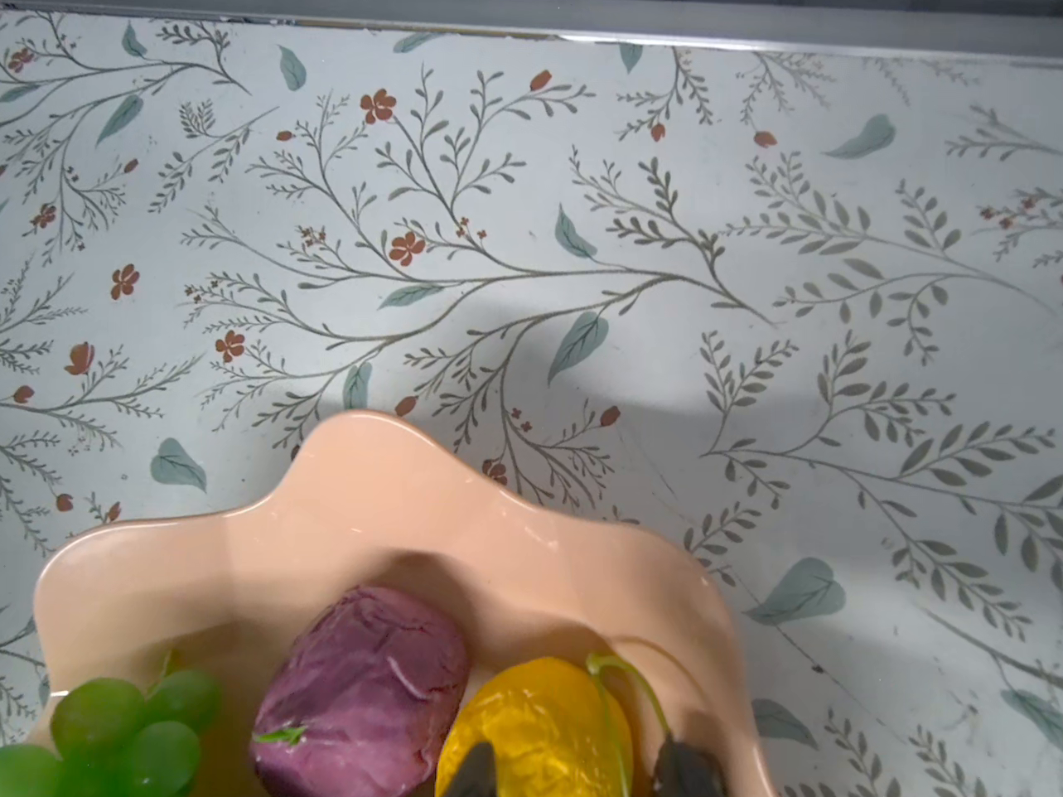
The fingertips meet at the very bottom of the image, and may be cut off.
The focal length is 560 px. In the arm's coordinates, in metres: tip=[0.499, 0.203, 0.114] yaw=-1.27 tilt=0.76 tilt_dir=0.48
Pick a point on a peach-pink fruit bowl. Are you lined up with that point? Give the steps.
Peach-pink fruit bowl: at (366, 462)
Spot straight below the gripper: (610, 726)
Offset right in the image: about -0.067 m
Offset up in the image: about 0.066 m
Image right, in the arm's axes = (cos(yaw), sin(yaw)) = (cos(-1.27), sin(-1.27)) = (0.296, -0.955)
Image up, in the arm's axes = (-sin(yaw), cos(yaw)) = (0.955, 0.296)
Move = offset right * image right + offset up * image up = -0.067 * (0.296, -0.955) + 0.066 * (0.955, 0.296) = (0.043, 0.084) m
Target = tip + move = (0.499, 0.203) + (0.043, 0.084) = (0.542, 0.287) m
Distance to move = sqrt(0.043^2 + 0.084^2) = 0.094 m
Lined up (within 0.02 m)? 0.094 >= 0.02, so no
